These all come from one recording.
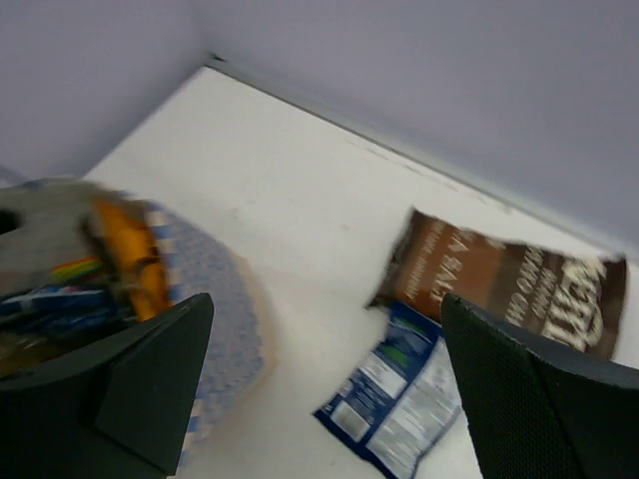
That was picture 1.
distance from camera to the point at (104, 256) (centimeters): 31.3
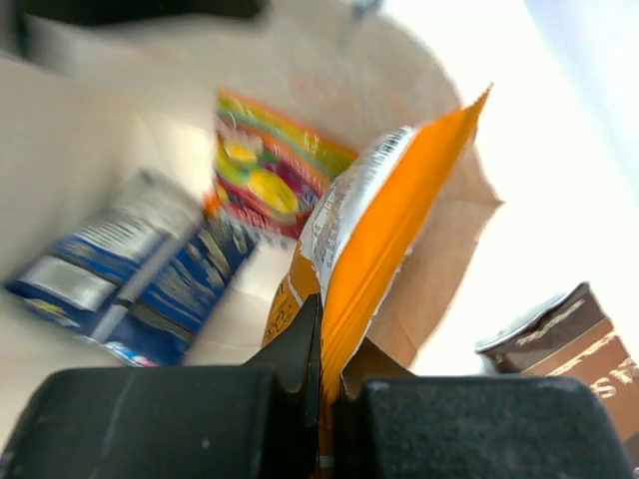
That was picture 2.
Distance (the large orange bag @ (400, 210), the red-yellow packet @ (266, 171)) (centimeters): 27.1
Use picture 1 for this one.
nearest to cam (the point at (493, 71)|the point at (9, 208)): point at (9, 208)
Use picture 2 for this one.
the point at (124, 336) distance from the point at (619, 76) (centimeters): 61.8
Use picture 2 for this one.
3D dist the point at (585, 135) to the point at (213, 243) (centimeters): 51.1
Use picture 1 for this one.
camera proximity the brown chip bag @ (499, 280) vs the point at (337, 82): brown chip bag @ (499, 280)
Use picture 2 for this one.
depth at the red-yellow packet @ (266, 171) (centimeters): 35.1
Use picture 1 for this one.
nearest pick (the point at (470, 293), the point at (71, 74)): point at (470, 293)
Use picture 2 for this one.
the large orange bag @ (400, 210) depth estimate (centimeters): 9.6
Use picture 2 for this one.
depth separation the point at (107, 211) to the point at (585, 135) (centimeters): 18.0
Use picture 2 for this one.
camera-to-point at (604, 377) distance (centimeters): 39.7
